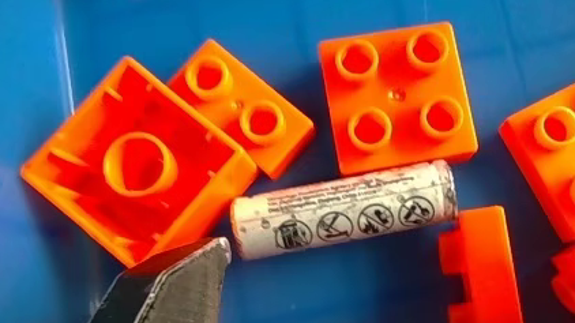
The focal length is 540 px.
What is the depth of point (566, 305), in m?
0.117
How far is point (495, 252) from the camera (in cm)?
10.7
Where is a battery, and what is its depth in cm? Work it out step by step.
Pixel: (395, 201)
Opposite edges: (234, 231), (453, 189)
Apparent size = sqrt((453 - 234)^2 + (231 - 189)^2) = 223 px
True size: about 4.6 cm
Depth = focal length * true size / apparent size = 540 * 4.6 / 223 = 11.1 cm
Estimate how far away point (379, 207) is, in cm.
11.0
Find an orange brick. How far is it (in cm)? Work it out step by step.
Pixel: (398, 105)
Opposite edges: (330, 111), (464, 88)
Apparent size = sqrt((464 - 330)^2 + (111 - 88)^2) = 136 px
True size: about 2.9 cm
Depth = focal length * true size / apparent size = 540 * 2.9 / 136 = 11.5 cm
